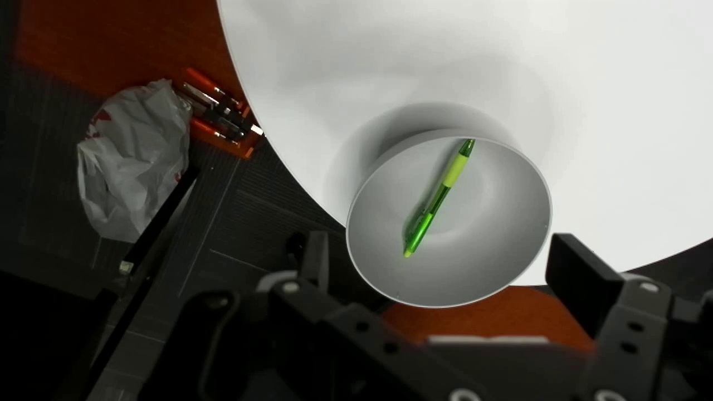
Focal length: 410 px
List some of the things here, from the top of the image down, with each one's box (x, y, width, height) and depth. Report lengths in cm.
white plastic bag: [77, 80, 114, 162], 89.2 cm
gray bowl: [346, 130, 205, 177], 37.6 cm
green pen: [404, 139, 71, 119], 37.4 cm

